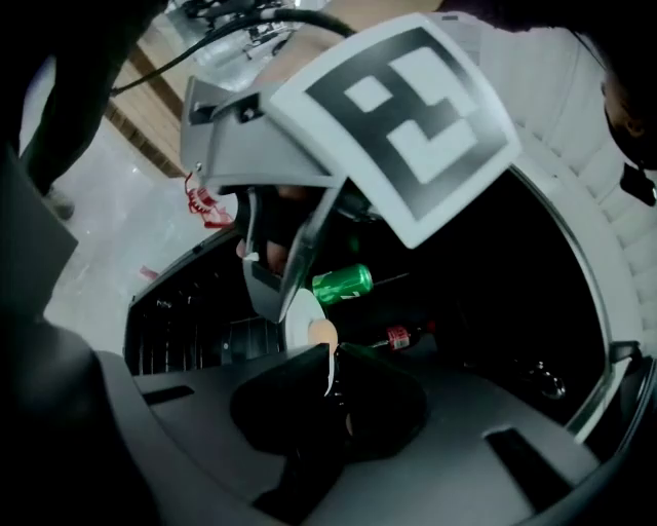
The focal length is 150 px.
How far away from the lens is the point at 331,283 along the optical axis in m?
0.278

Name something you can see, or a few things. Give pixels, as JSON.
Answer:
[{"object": "plate", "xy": [297, 327]}]

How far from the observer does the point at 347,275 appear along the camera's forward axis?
273 mm

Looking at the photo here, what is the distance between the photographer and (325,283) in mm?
282
